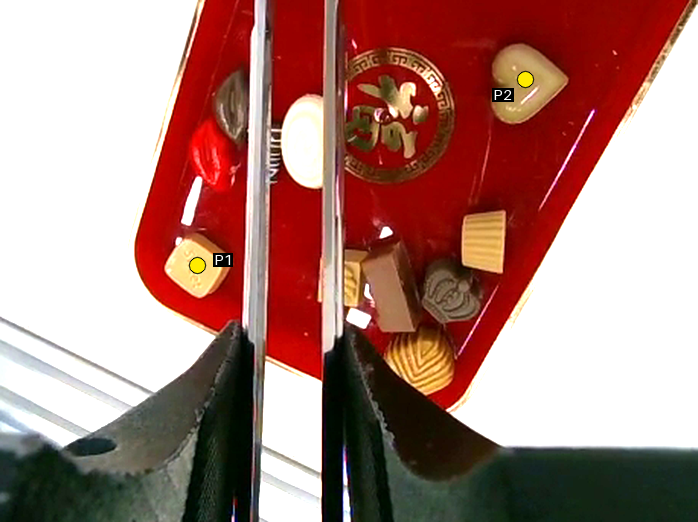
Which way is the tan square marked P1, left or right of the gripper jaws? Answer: left
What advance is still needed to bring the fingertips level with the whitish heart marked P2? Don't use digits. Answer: eleven centimetres
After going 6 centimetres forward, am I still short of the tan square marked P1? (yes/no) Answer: yes
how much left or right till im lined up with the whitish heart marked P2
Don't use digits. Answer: eight centimetres right
